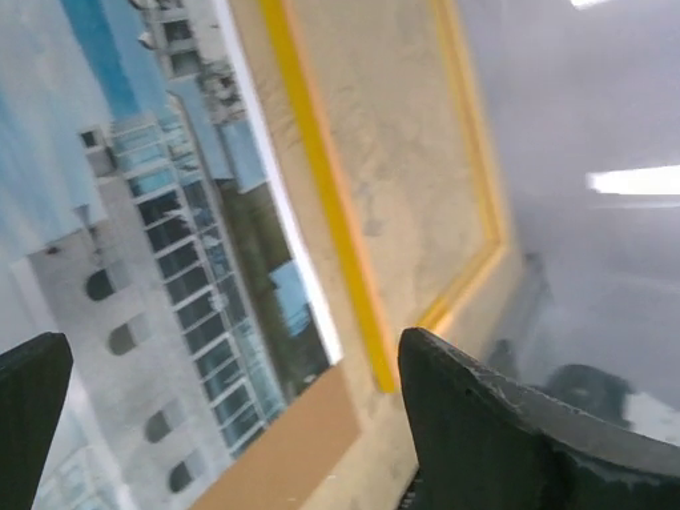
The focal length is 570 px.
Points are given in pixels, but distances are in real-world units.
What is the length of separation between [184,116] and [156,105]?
0.92 inches

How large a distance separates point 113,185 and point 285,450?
0.24m

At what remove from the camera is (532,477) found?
0.271 feet

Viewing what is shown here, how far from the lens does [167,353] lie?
1.135ft

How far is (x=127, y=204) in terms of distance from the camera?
0.33 meters

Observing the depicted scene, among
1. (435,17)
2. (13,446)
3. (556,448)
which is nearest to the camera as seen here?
(556,448)

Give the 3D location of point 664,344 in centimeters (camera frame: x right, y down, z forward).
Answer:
(46.8, 12.9, 89.9)

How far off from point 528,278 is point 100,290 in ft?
2.45

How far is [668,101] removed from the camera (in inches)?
29.01

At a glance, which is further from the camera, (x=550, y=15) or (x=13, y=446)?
(x=550, y=15)

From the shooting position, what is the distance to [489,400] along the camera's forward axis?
0.10m

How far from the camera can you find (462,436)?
109 millimetres

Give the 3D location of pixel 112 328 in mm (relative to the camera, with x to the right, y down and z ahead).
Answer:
(-131, 42, 315)

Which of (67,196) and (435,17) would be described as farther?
(435,17)

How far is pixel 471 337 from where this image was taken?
2.429ft

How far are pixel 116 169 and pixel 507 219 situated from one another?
26.07 inches

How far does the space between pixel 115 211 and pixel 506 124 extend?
2.158ft

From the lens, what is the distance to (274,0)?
0.44 metres

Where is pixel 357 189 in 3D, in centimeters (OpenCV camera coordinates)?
(1.4, -6.1, 54.5)

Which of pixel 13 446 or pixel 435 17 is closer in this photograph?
pixel 13 446

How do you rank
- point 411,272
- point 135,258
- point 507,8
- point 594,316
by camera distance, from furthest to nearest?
1. point 594,316
2. point 507,8
3. point 411,272
4. point 135,258

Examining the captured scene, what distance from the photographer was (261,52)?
1.446ft

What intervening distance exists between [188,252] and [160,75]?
115 mm
